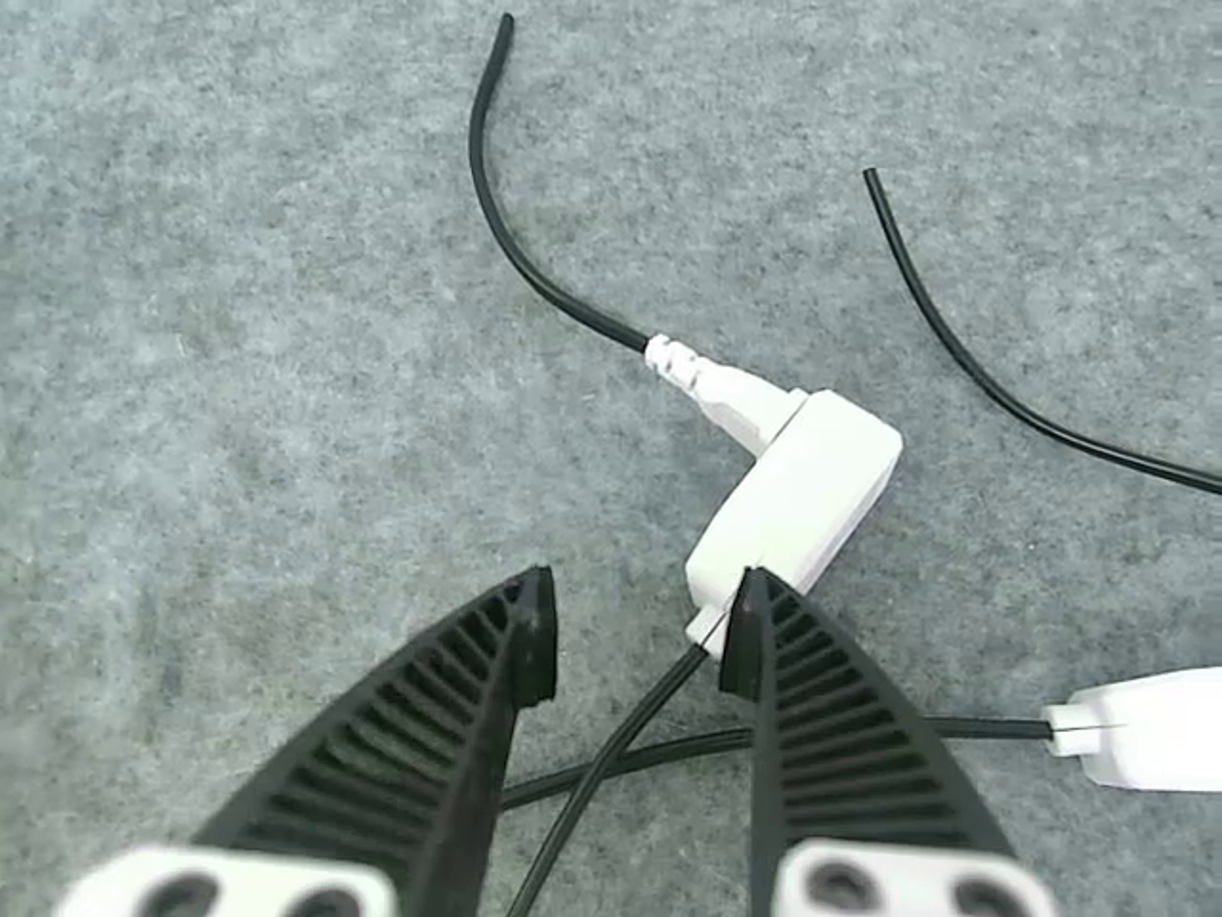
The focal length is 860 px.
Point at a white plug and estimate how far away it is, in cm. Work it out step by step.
Location: (1142, 734)
Edge pixels: (1132, 681), (1132, 788)
Size in the image = 788 − 681 = 107 px
True size ≈ 1.9 cm
Depth = focal length × true size ÷ size in the image = 860 × 1.9 ÷ 107 = 15.3 cm
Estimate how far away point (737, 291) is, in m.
0.21
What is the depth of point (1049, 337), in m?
0.21
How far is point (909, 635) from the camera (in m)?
0.18
